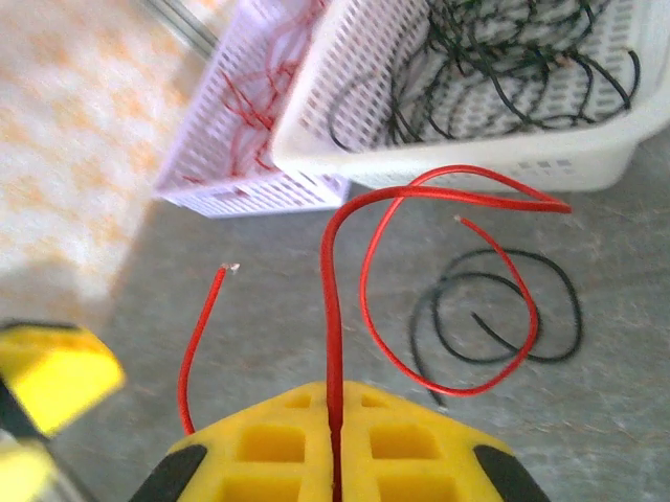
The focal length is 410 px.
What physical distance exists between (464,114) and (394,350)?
0.208 metres

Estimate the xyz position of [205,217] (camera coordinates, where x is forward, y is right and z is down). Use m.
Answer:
(0.562, -0.184, -0.042)

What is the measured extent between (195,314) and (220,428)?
442 millimetres

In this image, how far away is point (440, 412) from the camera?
26.8 cm

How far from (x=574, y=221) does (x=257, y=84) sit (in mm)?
492

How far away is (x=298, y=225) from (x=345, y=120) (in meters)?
0.123

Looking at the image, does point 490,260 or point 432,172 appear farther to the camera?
point 490,260

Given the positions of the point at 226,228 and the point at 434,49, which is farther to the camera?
the point at 226,228

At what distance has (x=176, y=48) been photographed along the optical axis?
2.493 ft

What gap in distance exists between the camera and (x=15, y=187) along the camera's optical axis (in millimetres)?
592

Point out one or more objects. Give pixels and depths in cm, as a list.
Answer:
- lavender basket (225,183): 39.6 cm
- table (607,439): 21.2 cm

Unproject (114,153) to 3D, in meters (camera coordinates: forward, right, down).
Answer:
(0.690, -0.381, -0.160)

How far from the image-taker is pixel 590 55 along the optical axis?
0.988 ft

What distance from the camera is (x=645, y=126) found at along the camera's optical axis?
0.535ft

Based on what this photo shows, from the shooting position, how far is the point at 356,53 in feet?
1.228

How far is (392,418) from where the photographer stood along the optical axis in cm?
7.2

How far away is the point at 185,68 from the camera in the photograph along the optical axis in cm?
77.6

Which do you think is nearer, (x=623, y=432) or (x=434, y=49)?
(x=623, y=432)
